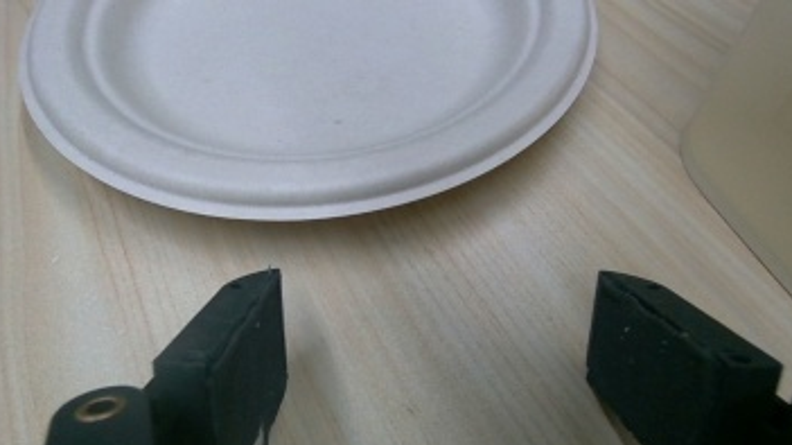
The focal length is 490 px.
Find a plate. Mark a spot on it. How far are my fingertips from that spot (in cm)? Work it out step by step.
Where the fingertips would meet: at (432, 308), depth ≈ 11.2 cm
Plate: at (274, 109), depth ≈ 14.9 cm
Forward = object depth - fingertip depth = 14.9 - 11.2 = 3.7 cm
Right of the fingertips ≈ -4.5 cm
Down from the fingertips ≈ -5.8 cm
Straight-line distance = √(forward² + right² + down²) = √(3.7² + (-4.5)² + (-5.8)²) = 8.2 cm
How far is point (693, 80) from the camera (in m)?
0.155
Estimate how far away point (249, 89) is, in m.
0.154
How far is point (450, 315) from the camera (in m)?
0.115
